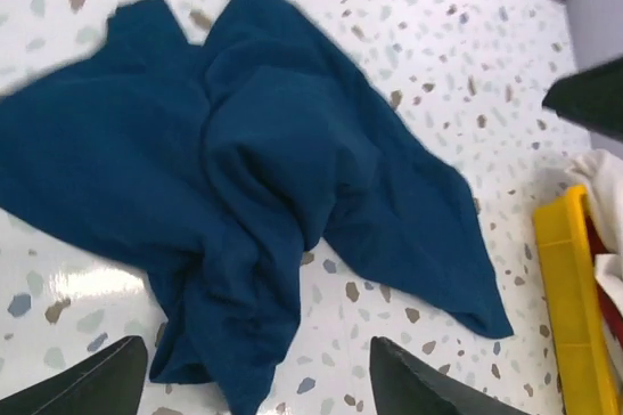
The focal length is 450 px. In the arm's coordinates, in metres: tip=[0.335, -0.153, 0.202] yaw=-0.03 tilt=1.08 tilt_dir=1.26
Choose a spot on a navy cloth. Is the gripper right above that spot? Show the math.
Navy cloth: at (196, 165)
Spot straight below the gripper: (143, 348)
Offset right in the picture ≈ 0.022 m
Offset up in the picture ≈ 0.127 m
Picture right, in the arm's axes = (cos(yaw), sin(yaw)) = (cos(-0.03), sin(-0.03)) = (1.000, -0.030)
Picture up, in the arm's axes = (-sin(yaw), cos(yaw)) = (0.030, 1.000)
Move = offset right * picture right + offset up * picture up = 0.022 * (1.000, -0.030) + 0.127 * (0.030, 1.000) = (0.026, 0.126) m
Goal = tip + move = (0.335, -0.153) + (0.026, 0.126) = (0.361, -0.027) m
Distance to move = sqrt(0.026^2 + 0.126^2) = 0.129 m
Lined up (within 0.02 m)? 0.129 >= 0.02, so no
